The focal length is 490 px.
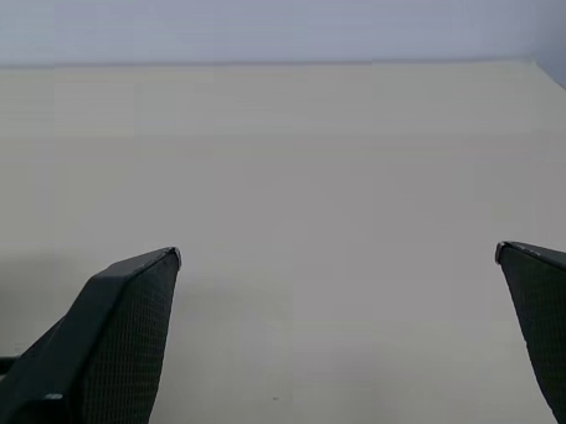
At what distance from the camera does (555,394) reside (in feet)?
0.269

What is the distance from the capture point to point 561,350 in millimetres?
80

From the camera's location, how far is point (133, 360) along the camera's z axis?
7.6cm

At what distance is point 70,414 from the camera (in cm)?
5.9

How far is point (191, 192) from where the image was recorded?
1.115 ft

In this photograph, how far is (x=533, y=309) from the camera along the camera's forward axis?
0.295 ft

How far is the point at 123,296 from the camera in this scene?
0.072 metres

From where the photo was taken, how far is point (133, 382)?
7.6 centimetres

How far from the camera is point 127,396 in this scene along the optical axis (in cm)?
7.3
